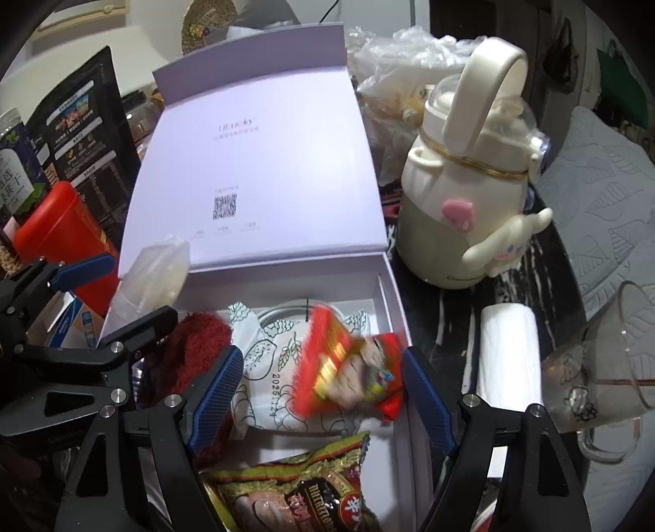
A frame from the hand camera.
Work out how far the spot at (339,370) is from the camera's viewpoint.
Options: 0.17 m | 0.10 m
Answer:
0.10 m
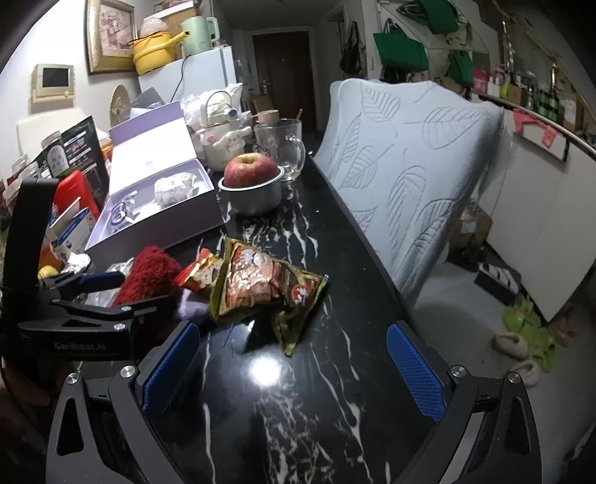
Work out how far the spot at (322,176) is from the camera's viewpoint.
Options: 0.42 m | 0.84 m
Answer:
0.42 m
